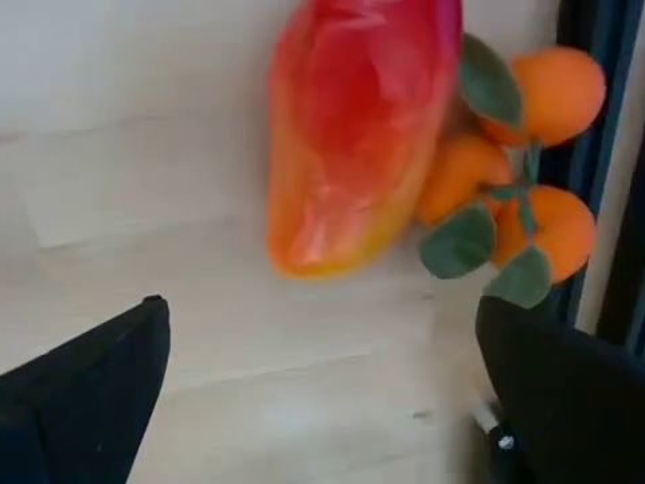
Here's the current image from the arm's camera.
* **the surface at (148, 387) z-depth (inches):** 3.4
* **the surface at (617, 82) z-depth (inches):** 7.8
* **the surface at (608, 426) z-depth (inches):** 2.9
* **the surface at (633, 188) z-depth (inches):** 9.3
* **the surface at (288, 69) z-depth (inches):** 5.5
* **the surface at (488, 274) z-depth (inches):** 9.5
